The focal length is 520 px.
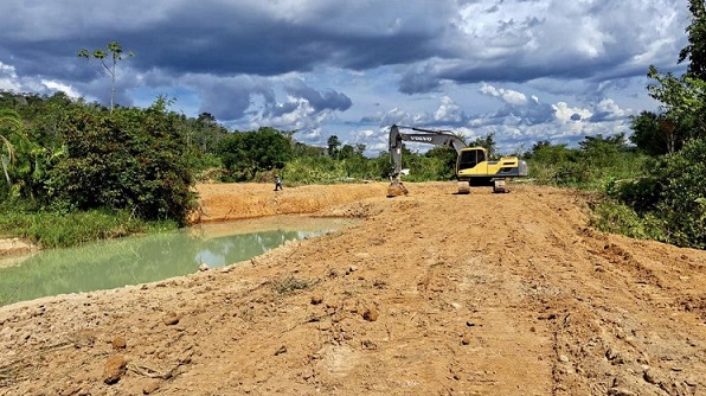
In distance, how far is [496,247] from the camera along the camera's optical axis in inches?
375

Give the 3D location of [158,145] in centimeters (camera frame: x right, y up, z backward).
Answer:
(-705, 191, -1883)

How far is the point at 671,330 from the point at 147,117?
18411 millimetres

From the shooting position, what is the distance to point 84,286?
1106cm

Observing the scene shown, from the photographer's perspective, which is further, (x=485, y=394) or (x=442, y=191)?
(x=442, y=191)

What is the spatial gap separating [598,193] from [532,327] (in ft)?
54.7

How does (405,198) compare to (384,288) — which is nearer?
(384,288)

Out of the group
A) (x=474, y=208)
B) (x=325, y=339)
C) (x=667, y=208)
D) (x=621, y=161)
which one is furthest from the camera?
(x=621, y=161)

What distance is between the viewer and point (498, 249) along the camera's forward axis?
9305mm

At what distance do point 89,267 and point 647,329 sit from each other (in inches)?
487

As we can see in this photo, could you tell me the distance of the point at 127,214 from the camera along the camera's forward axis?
18016 mm

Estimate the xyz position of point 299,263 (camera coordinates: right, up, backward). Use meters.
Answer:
(-1.02, -1.25, -9.89)

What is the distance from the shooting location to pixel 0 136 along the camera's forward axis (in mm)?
17204

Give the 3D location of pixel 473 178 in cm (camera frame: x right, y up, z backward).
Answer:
(509, 83, -2202)

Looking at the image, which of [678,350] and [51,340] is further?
[51,340]

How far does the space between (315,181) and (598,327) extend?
1129 inches

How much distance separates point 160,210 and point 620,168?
25351 millimetres

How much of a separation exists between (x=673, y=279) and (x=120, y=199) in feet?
54.8

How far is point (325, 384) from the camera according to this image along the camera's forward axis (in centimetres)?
458

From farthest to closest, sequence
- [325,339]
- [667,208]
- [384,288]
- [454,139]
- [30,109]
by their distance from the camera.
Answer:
1. [30,109]
2. [454,139]
3. [667,208]
4. [384,288]
5. [325,339]

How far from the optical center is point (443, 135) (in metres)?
22.9

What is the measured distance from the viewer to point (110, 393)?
188 inches

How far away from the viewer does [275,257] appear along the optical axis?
36.4 ft
